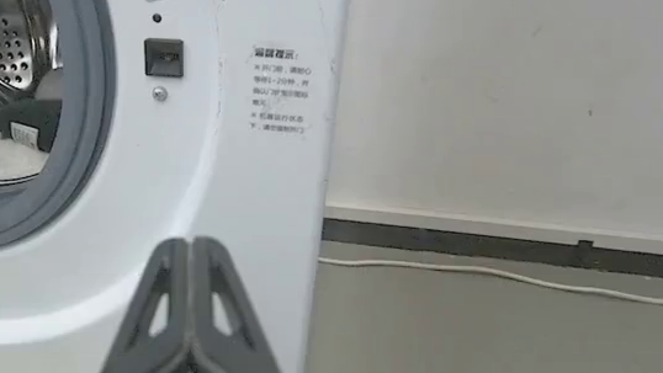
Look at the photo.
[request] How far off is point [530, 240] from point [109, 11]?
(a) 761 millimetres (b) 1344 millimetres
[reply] a
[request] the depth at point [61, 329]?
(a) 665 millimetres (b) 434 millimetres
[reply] b
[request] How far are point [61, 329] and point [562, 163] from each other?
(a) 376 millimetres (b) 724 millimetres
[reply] b
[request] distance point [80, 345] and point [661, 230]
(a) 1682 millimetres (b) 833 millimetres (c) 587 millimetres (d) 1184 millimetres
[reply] b
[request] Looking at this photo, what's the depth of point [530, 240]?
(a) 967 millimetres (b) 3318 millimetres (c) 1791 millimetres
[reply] a
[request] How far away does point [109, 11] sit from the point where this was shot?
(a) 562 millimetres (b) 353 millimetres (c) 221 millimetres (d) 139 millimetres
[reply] b
